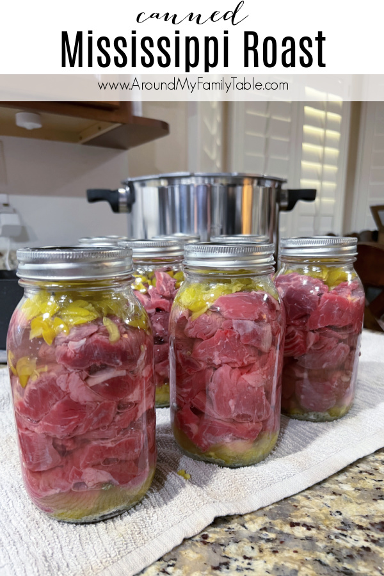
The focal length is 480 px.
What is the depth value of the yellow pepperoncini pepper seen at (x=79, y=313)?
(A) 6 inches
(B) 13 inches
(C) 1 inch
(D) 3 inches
B

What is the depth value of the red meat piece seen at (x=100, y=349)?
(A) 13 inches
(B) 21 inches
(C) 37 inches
A

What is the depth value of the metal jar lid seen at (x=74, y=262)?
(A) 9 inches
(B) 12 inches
B

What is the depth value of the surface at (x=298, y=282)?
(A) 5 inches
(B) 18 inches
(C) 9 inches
B

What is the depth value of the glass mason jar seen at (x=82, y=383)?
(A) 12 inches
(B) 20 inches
A

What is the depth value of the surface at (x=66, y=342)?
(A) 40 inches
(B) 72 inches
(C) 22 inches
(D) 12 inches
D

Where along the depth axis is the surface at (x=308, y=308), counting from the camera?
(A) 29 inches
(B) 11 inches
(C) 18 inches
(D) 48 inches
C

